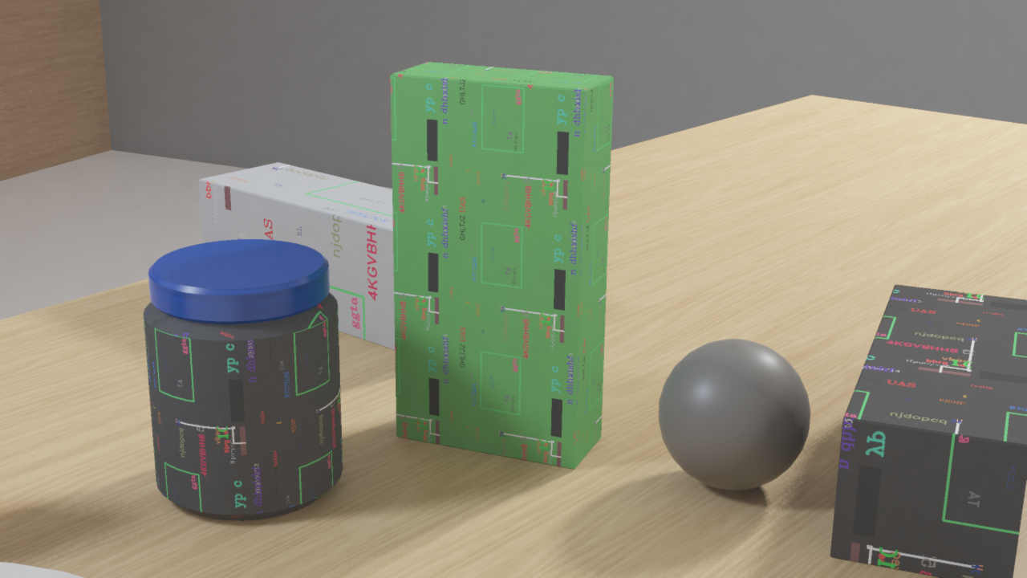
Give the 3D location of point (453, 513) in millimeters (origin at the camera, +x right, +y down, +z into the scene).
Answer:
(-26, 96, 592)

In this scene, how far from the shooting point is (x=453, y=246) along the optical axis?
62.3 centimetres

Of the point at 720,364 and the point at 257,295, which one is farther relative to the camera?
the point at 720,364

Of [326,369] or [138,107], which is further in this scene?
[138,107]

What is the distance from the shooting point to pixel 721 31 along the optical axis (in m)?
3.901

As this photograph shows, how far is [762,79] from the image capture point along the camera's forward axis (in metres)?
3.887

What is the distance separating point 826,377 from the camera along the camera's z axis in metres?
0.745

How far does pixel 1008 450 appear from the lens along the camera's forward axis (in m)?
0.520

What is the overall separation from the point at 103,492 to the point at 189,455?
2.43 inches

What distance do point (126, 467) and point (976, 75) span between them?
3.373m

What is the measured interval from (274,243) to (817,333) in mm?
351

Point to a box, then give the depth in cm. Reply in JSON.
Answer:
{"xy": [501, 258], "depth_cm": 61.5}

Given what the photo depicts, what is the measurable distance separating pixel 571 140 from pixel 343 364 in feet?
0.755

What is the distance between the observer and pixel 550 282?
0.610 meters

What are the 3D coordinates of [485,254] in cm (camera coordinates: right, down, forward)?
(-1.2, -1.6, 61.8)

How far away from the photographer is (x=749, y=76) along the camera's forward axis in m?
3.902

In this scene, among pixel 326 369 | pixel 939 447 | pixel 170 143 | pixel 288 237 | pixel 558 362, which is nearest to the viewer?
pixel 939 447

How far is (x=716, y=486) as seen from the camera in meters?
0.603
